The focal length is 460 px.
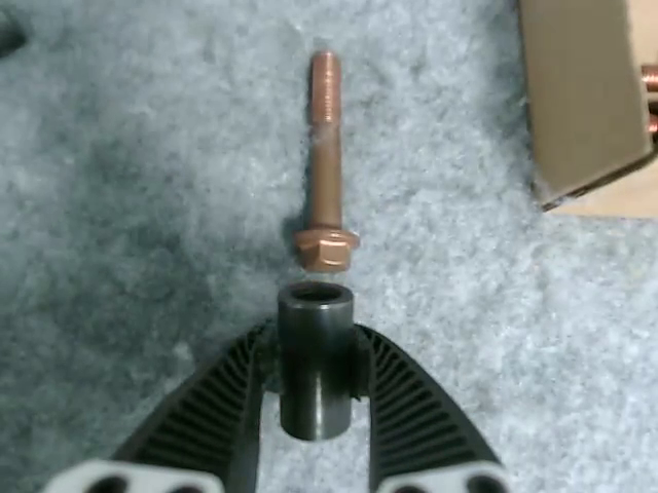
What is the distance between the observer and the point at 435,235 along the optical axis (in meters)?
0.15

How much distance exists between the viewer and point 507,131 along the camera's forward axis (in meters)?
0.16

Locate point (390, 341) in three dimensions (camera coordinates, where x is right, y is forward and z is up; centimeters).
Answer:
(1.2, 11.7, -2.4)

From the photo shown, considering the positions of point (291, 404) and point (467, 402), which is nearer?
point (291, 404)

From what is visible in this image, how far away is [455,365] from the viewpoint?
14.4 cm

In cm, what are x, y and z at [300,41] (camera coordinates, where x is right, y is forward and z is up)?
(-1.4, 15.6, 6.9)

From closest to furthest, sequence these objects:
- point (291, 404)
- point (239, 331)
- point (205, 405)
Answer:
point (205, 405) < point (291, 404) < point (239, 331)

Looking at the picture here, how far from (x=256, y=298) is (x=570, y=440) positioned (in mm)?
106

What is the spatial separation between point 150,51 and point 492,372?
0.15 m

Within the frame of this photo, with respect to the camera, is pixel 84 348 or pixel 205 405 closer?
pixel 205 405

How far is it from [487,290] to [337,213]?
0.06 metres

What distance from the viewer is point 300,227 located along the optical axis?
0.14 meters

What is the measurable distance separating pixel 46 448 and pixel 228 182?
86mm

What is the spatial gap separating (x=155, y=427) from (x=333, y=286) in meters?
0.06

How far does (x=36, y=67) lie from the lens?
0.14 metres

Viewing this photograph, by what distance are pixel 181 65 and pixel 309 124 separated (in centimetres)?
4.4

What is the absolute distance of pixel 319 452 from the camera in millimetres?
134

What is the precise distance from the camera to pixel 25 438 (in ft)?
0.39

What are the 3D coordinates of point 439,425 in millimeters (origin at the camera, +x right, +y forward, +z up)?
(19, 89, -34)

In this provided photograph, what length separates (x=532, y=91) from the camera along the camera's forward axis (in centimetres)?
16.4

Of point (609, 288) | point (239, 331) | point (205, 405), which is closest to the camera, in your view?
point (205, 405)

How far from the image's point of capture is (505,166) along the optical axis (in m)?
0.16

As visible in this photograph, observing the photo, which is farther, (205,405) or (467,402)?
(467,402)
